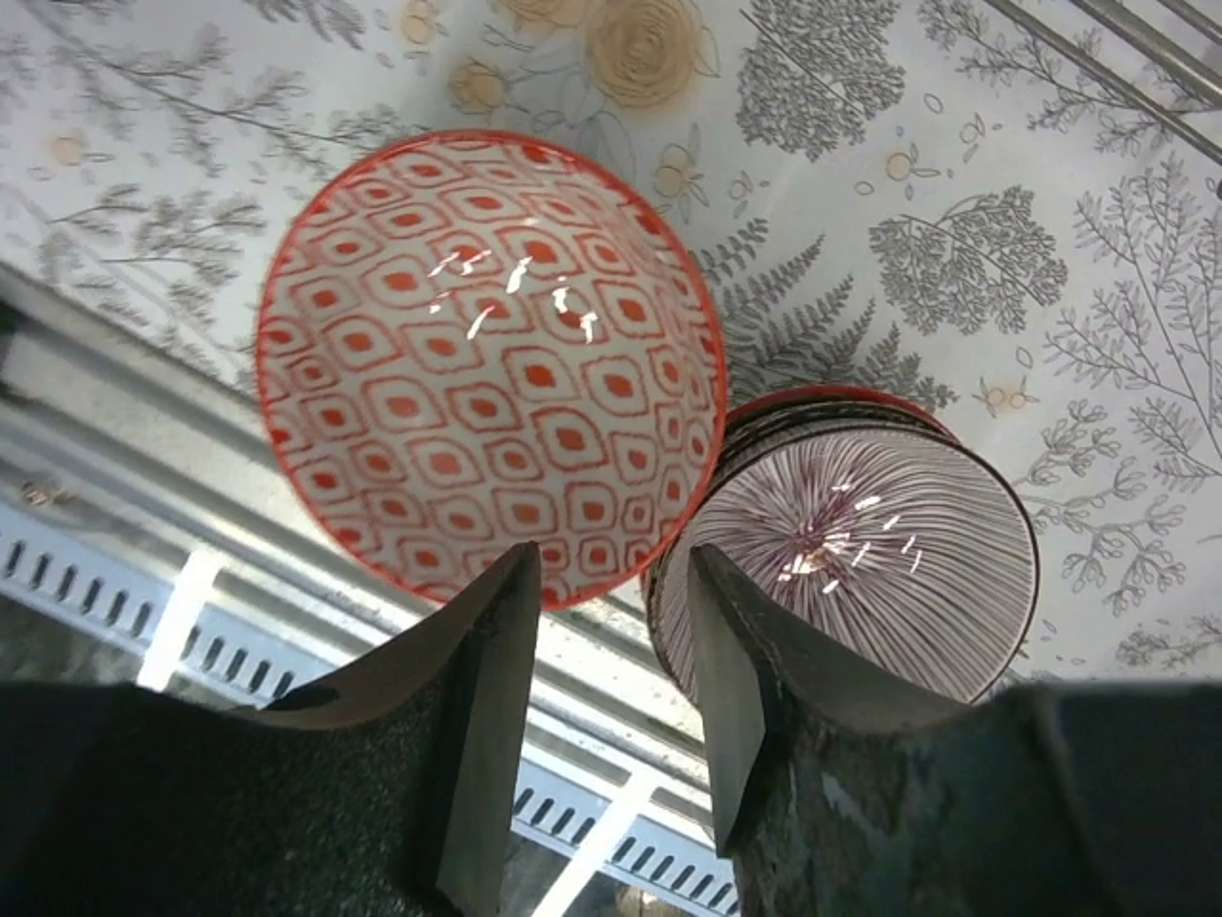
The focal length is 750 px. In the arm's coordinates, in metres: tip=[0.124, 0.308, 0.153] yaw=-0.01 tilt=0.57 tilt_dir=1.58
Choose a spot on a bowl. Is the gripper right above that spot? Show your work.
Bowl: at (489, 358)
Going straight down, the gripper lands at: (620, 458)
Gap right in the image ≈ -0.040 m
Gap up in the image ≈ 0.027 m
Image right, in the arm's axes = (cos(yaw), sin(yaw)) = (cos(-0.01), sin(-0.01)) = (1.000, -0.010)
Image up, in the arm's axes = (-sin(yaw), cos(yaw)) = (0.010, 1.000)
Move = gap right * image right + gap up * image up = -0.040 * (1.000, -0.010) + 0.027 * (0.010, 1.000) = (-0.040, 0.027) m
New position = tip + move = (0.124, 0.308) + (-0.040, 0.027) = (0.084, 0.335) m
Distance to move = sqrt((-0.040)^2 + 0.027^2) = 0.048 m
Lined up (within 0.02 m)? 0.048 >= 0.02, so no
